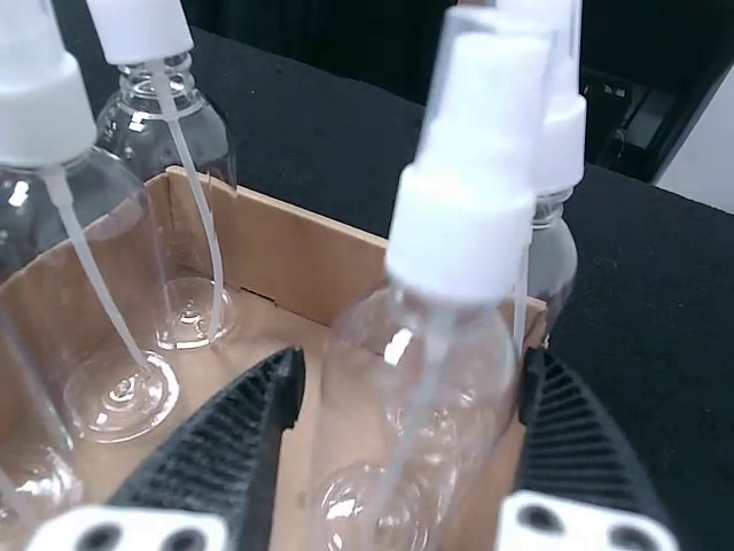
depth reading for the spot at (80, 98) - 11.0 centimetres
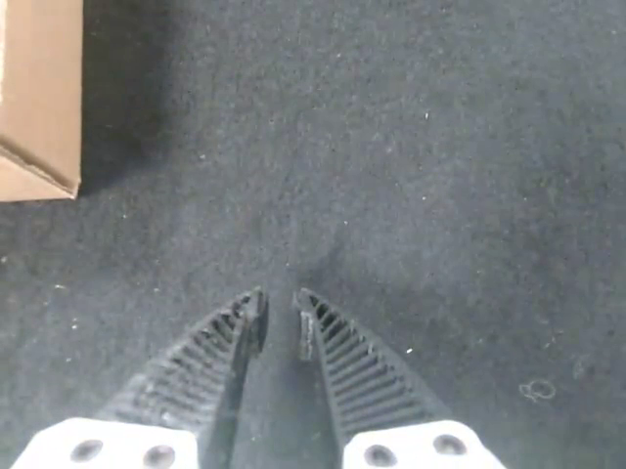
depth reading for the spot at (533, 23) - 16.3 centimetres
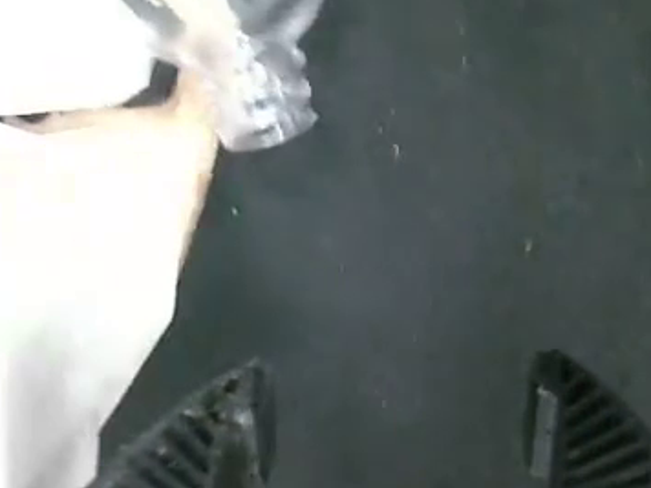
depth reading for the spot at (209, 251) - 19.1 centimetres
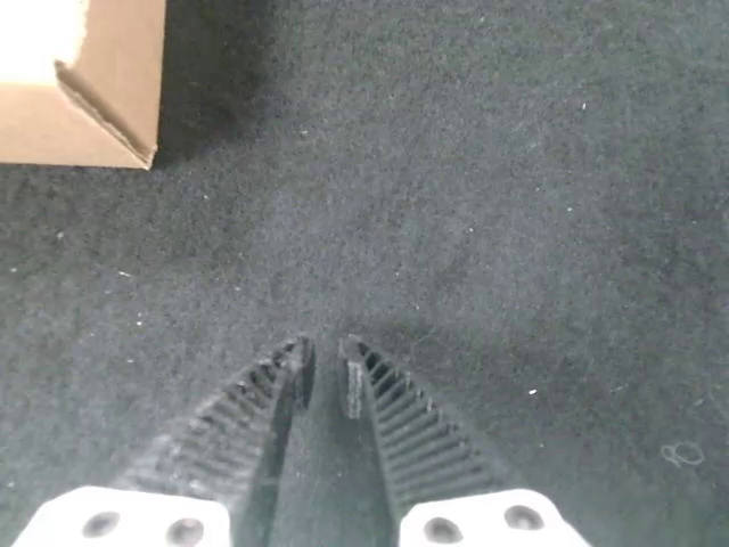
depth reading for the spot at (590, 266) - 14.0 centimetres
